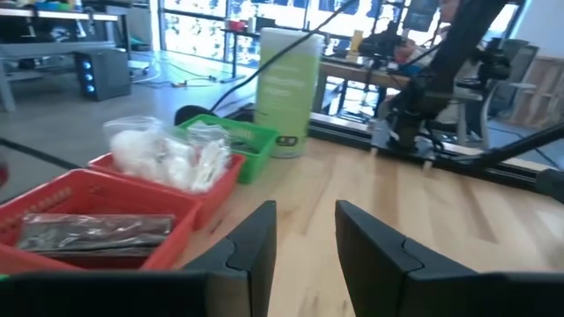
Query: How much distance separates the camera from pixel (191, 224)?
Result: 11.2 inches
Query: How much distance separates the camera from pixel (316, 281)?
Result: 11.3 inches
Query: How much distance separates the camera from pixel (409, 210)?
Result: 16.8 inches
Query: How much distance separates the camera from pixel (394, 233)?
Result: 3.0 inches
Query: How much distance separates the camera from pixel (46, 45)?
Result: 111.2 inches
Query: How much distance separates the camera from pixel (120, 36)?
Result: 144.6 inches
